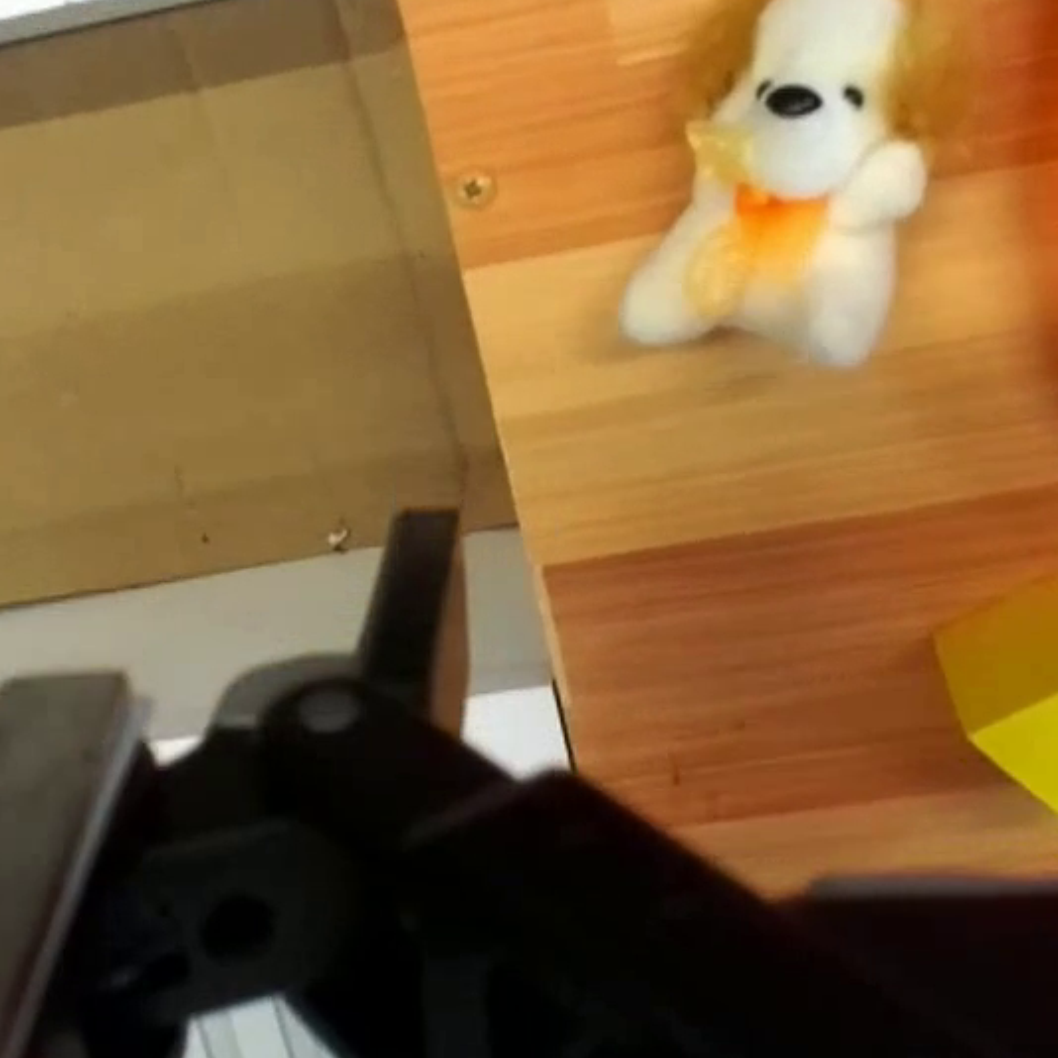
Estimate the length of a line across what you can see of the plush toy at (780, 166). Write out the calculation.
Real size ≈ 3.8 cm
Edge pixels: (687, 142), (917, 203)
Size in the image = √((917 - 687)² + (203 - 142)²) = 238 px
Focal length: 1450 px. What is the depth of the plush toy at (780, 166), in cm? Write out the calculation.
Depth = focal length · real size / size in the image = 1450 · 3.8 / 238 = 23.2 cm
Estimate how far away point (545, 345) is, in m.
0.27
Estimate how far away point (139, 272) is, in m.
0.37
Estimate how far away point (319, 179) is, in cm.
36.1
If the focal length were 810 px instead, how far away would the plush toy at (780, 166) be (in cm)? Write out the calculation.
Depth = focal length · real size / size in the image = 810 · 3.8 / 238 = 12.9 cm
